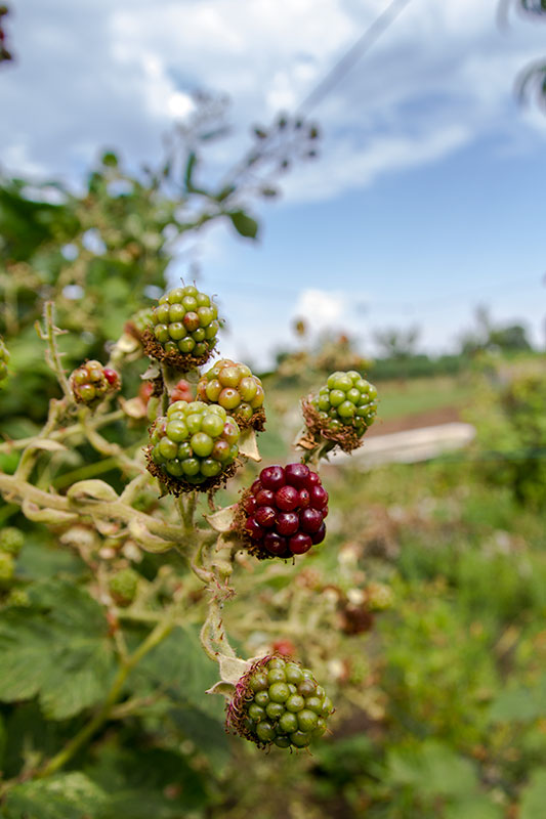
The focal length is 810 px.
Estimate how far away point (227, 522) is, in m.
0.161
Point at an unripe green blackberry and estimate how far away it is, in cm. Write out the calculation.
Location: (279, 705)
Opposite edges: (233, 698), (332, 712)
Size in the image = sqrt((332 - 233)**2 + (712 - 698)**2) = 100 px
Real size ~ 1.8 cm
Distance = focal length * real size / size in the image = 810 * 1.8 / 100 = 14.6 cm
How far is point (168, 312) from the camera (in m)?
0.163
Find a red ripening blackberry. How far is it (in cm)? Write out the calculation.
Location: (283, 512)
Opposite edges: (255, 556), (310, 469)
Size in the image = sqrt((310 - 255)**2 + (556 - 469)**2) = 103 px
Real size ~ 2.0 cm
Distance = focal length * real size / size in the image = 810 * 2.0 / 103 = 15.7 cm
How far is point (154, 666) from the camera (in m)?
0.229
